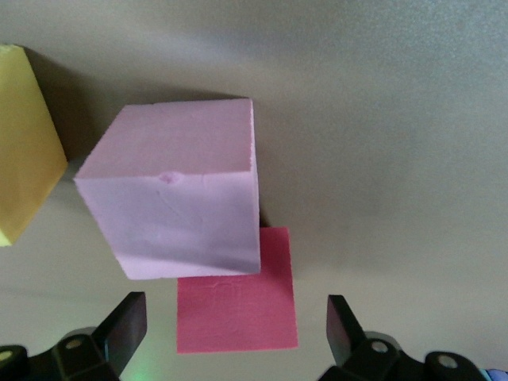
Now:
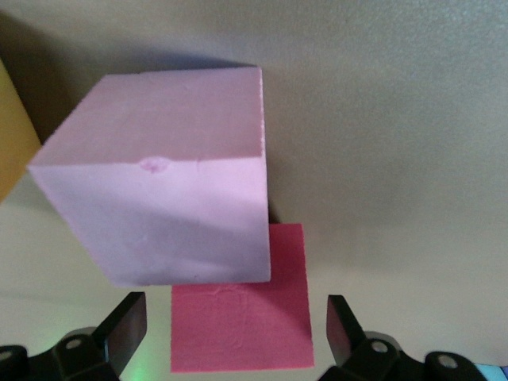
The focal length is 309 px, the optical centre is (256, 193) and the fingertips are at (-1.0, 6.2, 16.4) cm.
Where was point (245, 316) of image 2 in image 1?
[239, 305]
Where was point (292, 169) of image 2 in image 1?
[280, 181]
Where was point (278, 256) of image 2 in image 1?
[267, 254]
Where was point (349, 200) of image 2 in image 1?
[331, 207]
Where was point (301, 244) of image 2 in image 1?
[287, 244]
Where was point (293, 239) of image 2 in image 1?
[280, 240]
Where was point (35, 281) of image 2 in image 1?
[50, 281]
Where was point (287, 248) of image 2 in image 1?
[275, 247]
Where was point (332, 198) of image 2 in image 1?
[316, 205]
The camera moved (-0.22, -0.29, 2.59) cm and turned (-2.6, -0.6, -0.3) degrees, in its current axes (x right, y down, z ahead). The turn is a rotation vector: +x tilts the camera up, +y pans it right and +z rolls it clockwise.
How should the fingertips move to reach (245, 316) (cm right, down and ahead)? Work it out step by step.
In image 1: (239, 305)
Lens distortion: small
With the camera's turn undone = (239, 305) rotated by (2.6, 0.6, 0.3) degrees = (242, 289)
Disparity in y = 289 − 316 = -27 px
Pixels from centre = 289 − 193 = 96 px
Depth = (focal length × move down − pixels from centre × move ahead) / disparity = (309 × (-0.29) − 96 × 2.59) / (-27) = (-89.61 − 248.64) / (-27) = -338.25 / (-27) = 12.5 cm
Right of the camera = (x − centre x) × depth / focal length = (245 − 256) × 12.5 / 309 = -0.4 cm
Down from the camera = (y − centre y) × depth / focal length = (316 − 193) × 12.5 / 309 = 5.0 cm
From the fingertips = (right, down, depth) − fingertips = (-0.4, 5.0, 12.5) − (-1.0, 6.2, 16.4) = (0.6, -1.2, -3.9) cm
Between the fingers? maybe
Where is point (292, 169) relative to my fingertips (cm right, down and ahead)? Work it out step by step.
In image 1: (280, 181)
Lens distortion: small
With the camera's turn undone = (280, 181) rotated by (2.6, 0.6, 0.3) degrees = (283, 167)
Disparity in x = 283 − 292 = -9 px, too small to triangulate
Depth ≈ 15.8 cm
Right of the camera = (x − centre x) × depth / focal length = (292 − 256) × 15.8 / 309 = 1.8 cm
Down from the camera = (y − centre y) × depth / focal length = (169 − 193) × 15.8 / 309 = -1.2 cm
From the fingertips = (right, down, depth) − fingertips = (1.8, -1.2, 15.8) − (-1.0, 6.2, 16.4) = (2.8, -7.4, -0.6) cm
Between the fingers? no
